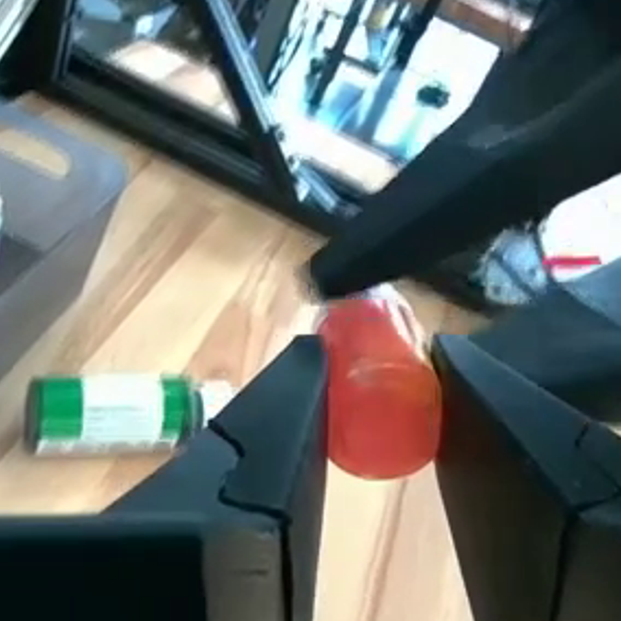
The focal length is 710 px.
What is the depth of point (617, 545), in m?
0.052
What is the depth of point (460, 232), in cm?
10.7
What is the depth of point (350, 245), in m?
0.112
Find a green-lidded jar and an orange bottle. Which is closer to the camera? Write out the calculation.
Green-lidded jar: at (116, 412), depth ≈ 33.2 cm
Orange bottle: at (383, 383), depth ≈ 9.3 cm
Depths: 9.3 < 33.2
Answer: orange bottle
